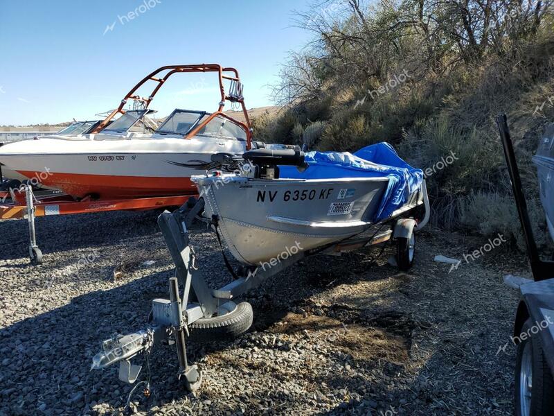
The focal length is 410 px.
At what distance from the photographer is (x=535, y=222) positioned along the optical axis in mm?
5762

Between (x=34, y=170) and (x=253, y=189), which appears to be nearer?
(x=253, y=189)

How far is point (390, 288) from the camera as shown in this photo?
15.3 feet

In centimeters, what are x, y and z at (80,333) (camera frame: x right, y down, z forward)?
(-174, 112, 364)

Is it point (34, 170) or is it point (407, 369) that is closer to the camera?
point (407, 369)

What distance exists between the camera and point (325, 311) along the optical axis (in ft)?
13.3

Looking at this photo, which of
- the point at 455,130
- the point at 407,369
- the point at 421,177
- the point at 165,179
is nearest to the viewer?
the point at 407,369

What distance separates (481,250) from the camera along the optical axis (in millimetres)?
5891

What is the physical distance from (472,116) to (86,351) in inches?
356

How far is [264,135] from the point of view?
51.9ft

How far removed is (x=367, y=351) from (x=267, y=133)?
12928mm

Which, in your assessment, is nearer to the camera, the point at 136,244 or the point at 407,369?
the point at 407,369

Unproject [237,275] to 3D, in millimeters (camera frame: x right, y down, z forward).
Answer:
(-375, 637, 3863)

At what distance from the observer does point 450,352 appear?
10.9ft

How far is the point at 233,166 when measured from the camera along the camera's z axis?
3.87 meters

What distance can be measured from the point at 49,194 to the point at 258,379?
744 cm

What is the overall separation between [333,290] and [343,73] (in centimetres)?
1277

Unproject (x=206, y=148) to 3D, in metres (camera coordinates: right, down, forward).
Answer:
(-1.35, -1.14, 7.77)

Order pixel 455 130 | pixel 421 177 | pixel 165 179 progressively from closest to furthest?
pixel 421 177 → pixel 165 179 → pixel 455 130

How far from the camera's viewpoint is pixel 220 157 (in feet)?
12.2

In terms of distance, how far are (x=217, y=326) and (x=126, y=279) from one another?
8.17 feet

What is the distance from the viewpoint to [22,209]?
562cm

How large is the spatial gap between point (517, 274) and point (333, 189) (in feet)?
9.26
